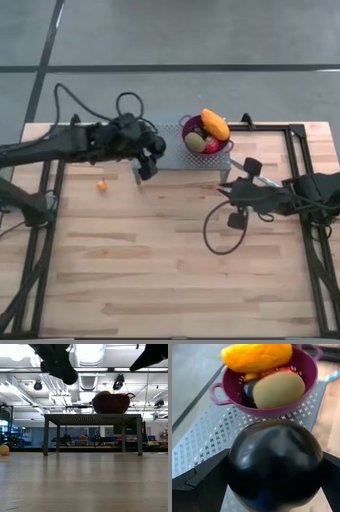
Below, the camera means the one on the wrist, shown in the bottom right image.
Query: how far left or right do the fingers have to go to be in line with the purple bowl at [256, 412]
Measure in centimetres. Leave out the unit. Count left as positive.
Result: 1.5
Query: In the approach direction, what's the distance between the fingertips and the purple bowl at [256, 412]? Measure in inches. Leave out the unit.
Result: 4.2
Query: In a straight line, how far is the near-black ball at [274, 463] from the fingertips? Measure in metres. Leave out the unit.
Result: 0.036
